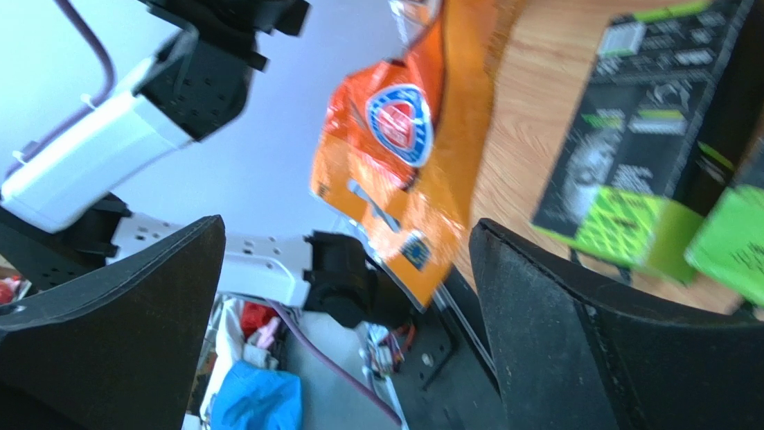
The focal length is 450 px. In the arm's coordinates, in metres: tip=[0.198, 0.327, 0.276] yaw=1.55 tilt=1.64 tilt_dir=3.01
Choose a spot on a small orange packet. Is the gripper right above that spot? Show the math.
Small orange packet: pixel (411, 106)
Where the gripper would land: (712, 371)
Error right in the image ≈ 0.049 m (as if seen from straight overhead; perspective puts the point's pixel left of the landing spot)
Error up in the image ≈ 0.005 m
Image right, in the arm's axes = (cos(yaw), sin(yaw)) = (cos(1.55), sin(1.55)) = (0.021, 1.000)
Image up, in the arm's axes = (-sin(yaw), cos(yaw)) = (-1.000, 0.021)
Move = error right × image right + error up × image up = 0.049 × (0.021, 1.000) + 0.005 × (-1.000, 0.021) = (-0.004, 0.049) m
Target = tip + move = (0.198, 0.327) + (-0.004, 0.049) = (0.194, 0.376) m
Distance to move = √((-0.004)² + 0.049²) = 0.049 m
Lined up (within 0.02 m)? 0.049 ≥ 0.02, so no
